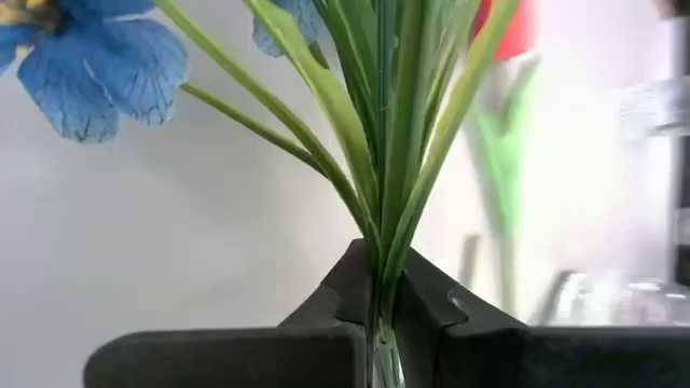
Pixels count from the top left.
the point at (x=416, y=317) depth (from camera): 2.7 inches.
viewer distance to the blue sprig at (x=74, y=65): 3.8 inches.
